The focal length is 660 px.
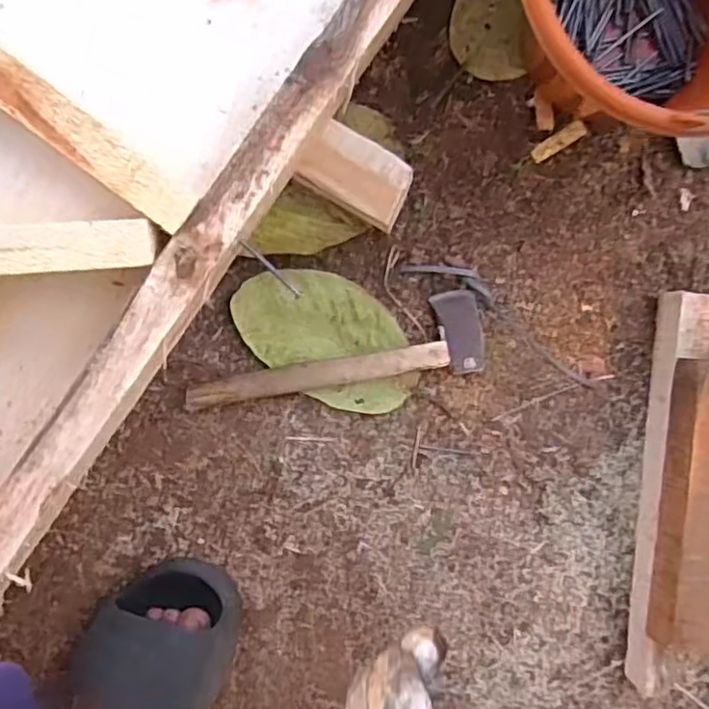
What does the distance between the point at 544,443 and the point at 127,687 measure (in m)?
0.434

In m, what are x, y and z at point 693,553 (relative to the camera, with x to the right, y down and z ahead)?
(0.284, 0.167, 0.554)

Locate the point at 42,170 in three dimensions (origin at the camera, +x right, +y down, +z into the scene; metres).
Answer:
(-0.244, -0.144, 0.523)

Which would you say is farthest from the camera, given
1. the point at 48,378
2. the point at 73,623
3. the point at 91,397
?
the point at 73,623

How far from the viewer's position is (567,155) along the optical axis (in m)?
0.609

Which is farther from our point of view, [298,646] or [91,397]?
[298,646]

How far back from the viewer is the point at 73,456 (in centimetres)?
49.0

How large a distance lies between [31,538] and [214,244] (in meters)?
0.261

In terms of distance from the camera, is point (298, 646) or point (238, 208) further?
point (298, 646)

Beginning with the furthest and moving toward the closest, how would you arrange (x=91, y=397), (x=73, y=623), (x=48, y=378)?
(x=73, y=623), (x=48, y=378), (x=91, y=397)

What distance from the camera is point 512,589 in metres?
0.623

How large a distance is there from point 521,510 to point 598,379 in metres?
0.142

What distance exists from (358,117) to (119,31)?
0.203 m

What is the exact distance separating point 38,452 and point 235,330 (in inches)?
7.31

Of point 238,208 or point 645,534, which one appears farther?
point 645,534

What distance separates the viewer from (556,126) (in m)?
0.606

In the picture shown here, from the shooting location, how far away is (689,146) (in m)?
0.608

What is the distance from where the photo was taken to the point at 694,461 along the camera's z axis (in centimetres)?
55.0

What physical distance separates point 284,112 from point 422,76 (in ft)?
0.552

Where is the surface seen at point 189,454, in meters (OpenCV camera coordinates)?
(-0.148, 0.089, 0.596)

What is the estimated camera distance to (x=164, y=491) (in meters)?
0.600

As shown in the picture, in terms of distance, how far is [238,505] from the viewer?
605 millimetres

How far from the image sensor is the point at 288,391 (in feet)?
1.910
